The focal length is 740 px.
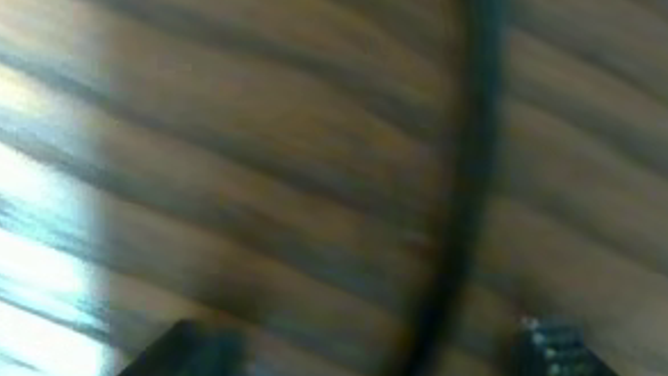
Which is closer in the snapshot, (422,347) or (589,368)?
(589,368)

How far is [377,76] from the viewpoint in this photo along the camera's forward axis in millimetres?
91

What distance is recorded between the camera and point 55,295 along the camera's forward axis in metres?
0.10

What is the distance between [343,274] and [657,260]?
0.04m

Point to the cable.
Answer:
(479, 33)

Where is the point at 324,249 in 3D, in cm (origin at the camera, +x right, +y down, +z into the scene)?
(-0.1, 0.8, 9.7)

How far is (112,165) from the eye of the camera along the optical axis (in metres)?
0.09

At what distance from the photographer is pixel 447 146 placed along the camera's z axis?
93 mm

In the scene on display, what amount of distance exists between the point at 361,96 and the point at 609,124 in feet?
0.10

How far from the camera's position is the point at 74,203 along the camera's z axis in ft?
0.31

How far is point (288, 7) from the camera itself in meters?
0.09

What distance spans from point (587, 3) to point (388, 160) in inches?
1.24

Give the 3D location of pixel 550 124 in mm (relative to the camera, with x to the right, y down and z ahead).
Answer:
(27, -8, 92)

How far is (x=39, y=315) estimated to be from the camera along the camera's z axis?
100 mm

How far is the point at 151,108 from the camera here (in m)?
0.09

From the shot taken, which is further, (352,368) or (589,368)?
(352,368)

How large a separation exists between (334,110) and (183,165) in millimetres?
20
